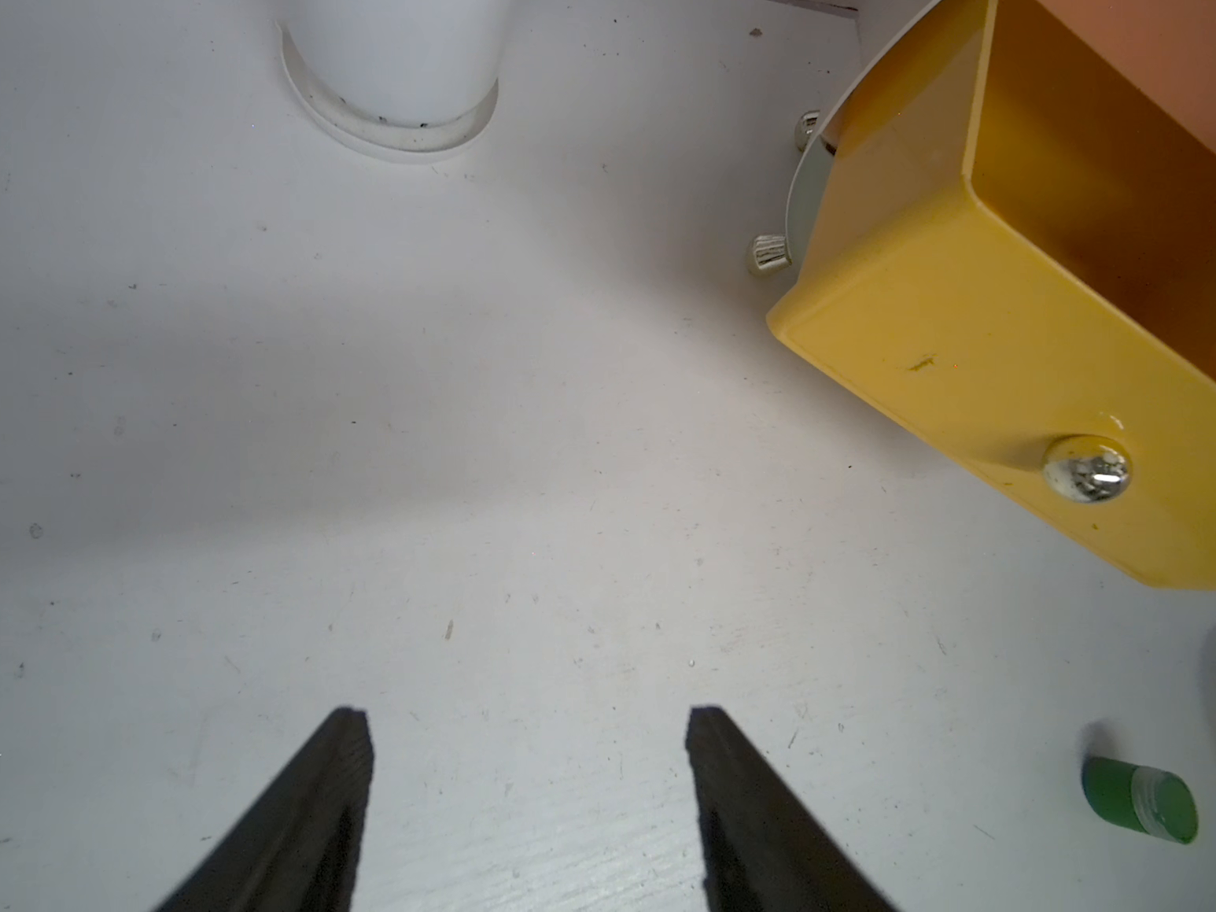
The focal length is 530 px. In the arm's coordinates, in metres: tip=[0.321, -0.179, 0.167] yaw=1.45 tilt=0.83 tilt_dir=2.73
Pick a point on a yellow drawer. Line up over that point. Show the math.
Yellow drawer: pixel (1042, 267)
Where the gripper would land: (429, 660)
Offset right in the image ≈ 0.150 m
Offset up in the image ≈ 0.107 m
Image right, in the arm's axes = (cos(yaw), sin(yaw)) = (cos(1.45), sin(1.45)) = (0.121, 0.993)
Image up, in the arm's axes = (-sin(yaw), cos(yaw)) = (-0.993, 0.121)
Move = offset right × image right + offset up × image up = 0.150 × (0.121, 0.993) + 0.107 × (-0.993, 0.121) = (-0.088, 0.162) m
Goal = tip + move = (0.321, -0.179) + (-0.088, 0.162) = (0.233, -0.017) m
Distance to move = √((-0.088)² + 0.162²) = 0.184 m
Lined up to begin with (within 0.02 m)? 0.184 ≥ 0.02, so no
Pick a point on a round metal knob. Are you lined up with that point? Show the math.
Round metal knob: pixel (1085, 467)
Where the gripper would land: (429, 660)
Offset right in the image ≈ 0.204 m
Offset up in the image ≈ 0.062 m
Image right, in the arm's axes = (cos(yaw), sin(yaw)) = (cos(1.45), sin(1.45)) = (0.121, 0.993)
Image up, in the arm's axes = (-sin(yaw), cos(yaw)) = (-0.993, 0.121)
Move = offset right × image right + offset up × image up = 0.204 × (0.121, 0.993) + 0.062 × (-0.993, 0.121) = (-0.037, 0.210) m
Goal = tip + move = (0.321, -0.179) + (-0.037, 0.210) = (0.284, 0.031) m
Distance to move = √((-0.037)² + 0.210²) = 0.213 m
Lined up (within 0.02 m)? 0.213 ≥ 0.02, so no
